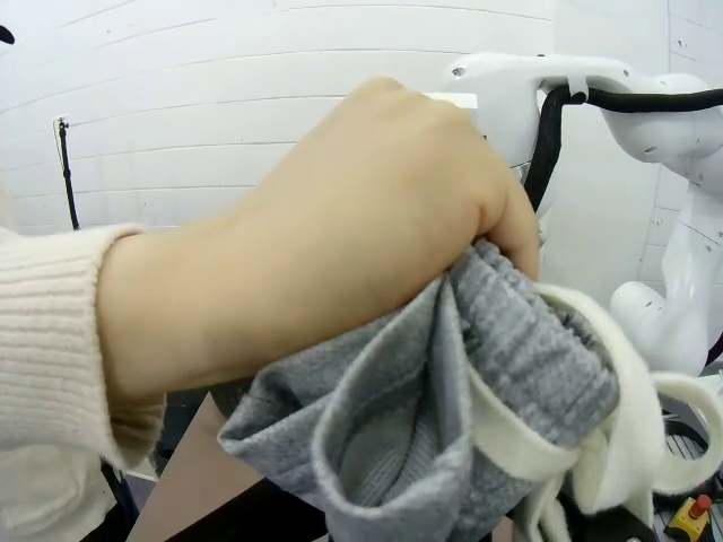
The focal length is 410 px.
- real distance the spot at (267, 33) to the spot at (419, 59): 0.63 m.
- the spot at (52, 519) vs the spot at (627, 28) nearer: The spot at (52, 519).
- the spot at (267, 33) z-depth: 1.45 m.
